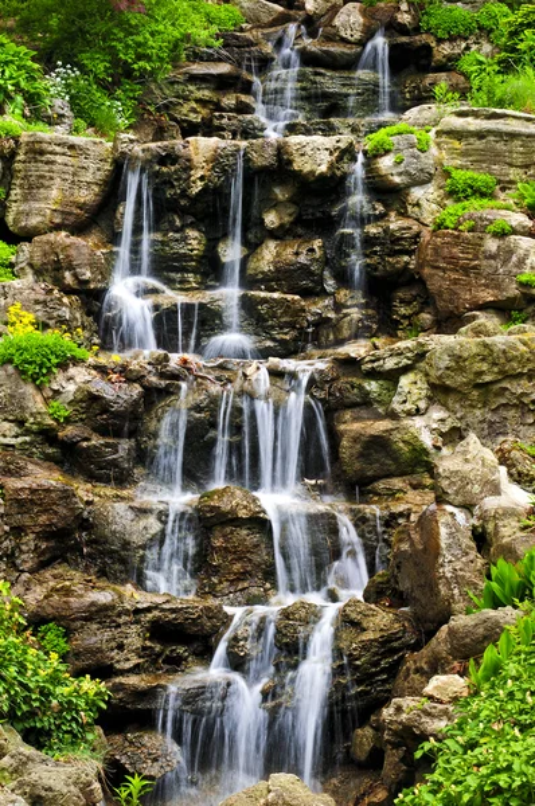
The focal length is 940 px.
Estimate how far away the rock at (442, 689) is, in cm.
716.8
